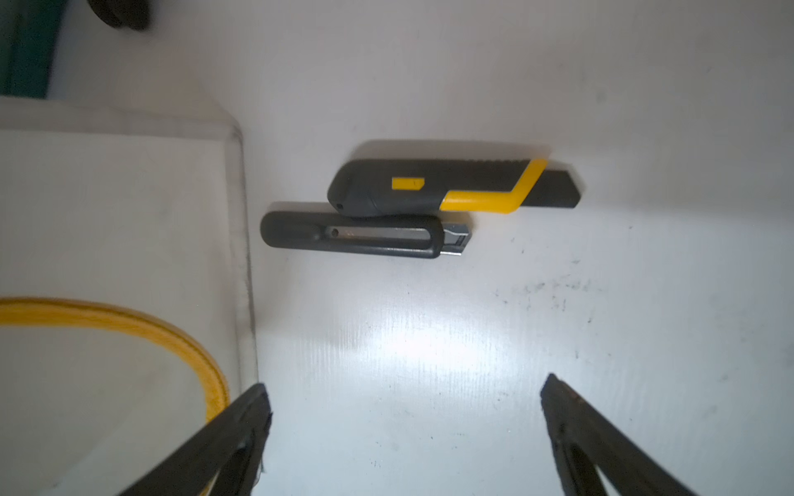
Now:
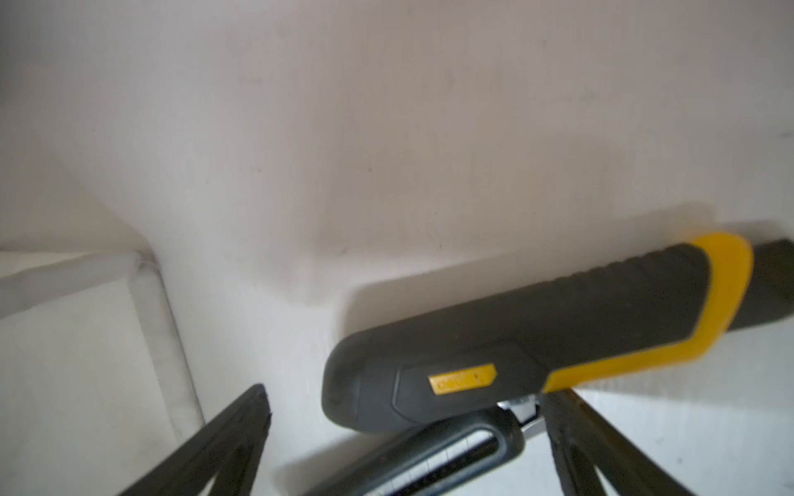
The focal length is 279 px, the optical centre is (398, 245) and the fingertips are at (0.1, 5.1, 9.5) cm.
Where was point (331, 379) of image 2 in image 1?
[338, 179]
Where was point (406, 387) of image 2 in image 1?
[378, 181]
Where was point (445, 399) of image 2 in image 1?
[396, 193]
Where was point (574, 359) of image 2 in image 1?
[459, 187]
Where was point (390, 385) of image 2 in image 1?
[368, 180]
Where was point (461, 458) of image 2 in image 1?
[408, 243]
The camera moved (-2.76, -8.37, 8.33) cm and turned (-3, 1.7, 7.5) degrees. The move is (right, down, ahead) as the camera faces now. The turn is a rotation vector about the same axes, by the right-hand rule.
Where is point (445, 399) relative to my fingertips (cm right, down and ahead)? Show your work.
In image 1: (396, 193)
Lens distortion: small
Corrected for the turn = (396, 193) rotated by (3, -1.7, -7.5) degrees = (380, 179)
Shift in y = 179 - 399 = -220 px
Pixels from centre = 179 - 245 = -66 px
Depth = (focal length * move down - pixels from centre * move ahead) / shift = (279 * (-8.37) - (-66) * 8.33) / (-220) = (-2335.23 - (-549.78)) / (-220) = -1785.45 / (-220) = 8.1 cm
Right of the camera: about 1.4 cm
Down from the camera: about 4.2 cm
From the fingertips = (right, down, depth) - fingertips = (1.4, 4.2, 8.1) - (0.1, 5.1, 9.5) = (1.3, -0.9, -1.4) cm
Is that point where the fingertips would close? maybe
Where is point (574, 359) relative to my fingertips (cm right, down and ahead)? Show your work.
In image 1: (459, 187)
Lens distortion: small
Corrected for the turn = (459, 187) rotated by (3, -1.7, -7.5) degrees = (442, 165)
Shift in y = 165 - 359 = -194 px
Pixels from centre = 165 - 245 = -80 px
Depth = (focal length * move down - pixels from centre * move ahead) / shift = (279 * (-8.37) - (-80) * 8.33) / (-194) = (-2335.23 - (-666.4)) / (-194) = -1668.83 / (-194) = 8.6 cm
Right of the camera: about 5.4 cm
Down from the camera: about 3.3 cm
From the fingertips = (right, down, depth) - fingertips = (5.4, 3.3, 8.6) - (0.1, 5.1, 9.5) = (5.3, -1.8, -0.9) cm
Is that point where the fingertips would close? no
